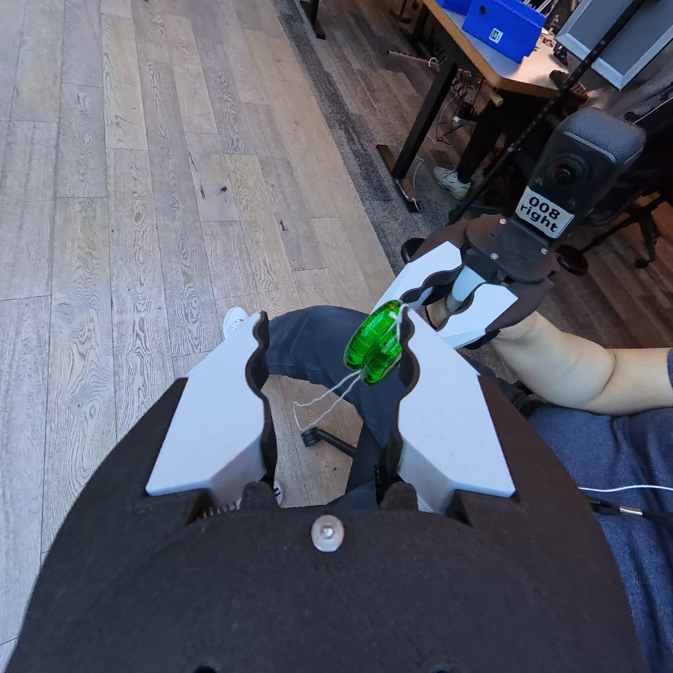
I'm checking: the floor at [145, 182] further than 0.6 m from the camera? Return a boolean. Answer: True
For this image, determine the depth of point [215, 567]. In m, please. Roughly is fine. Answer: 0.05 m
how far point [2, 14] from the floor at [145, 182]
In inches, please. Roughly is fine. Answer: 52 in
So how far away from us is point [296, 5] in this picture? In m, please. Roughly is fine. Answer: 2.41 m
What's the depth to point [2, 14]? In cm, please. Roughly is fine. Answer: 144 cm
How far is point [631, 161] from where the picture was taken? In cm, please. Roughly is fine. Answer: 16 cm
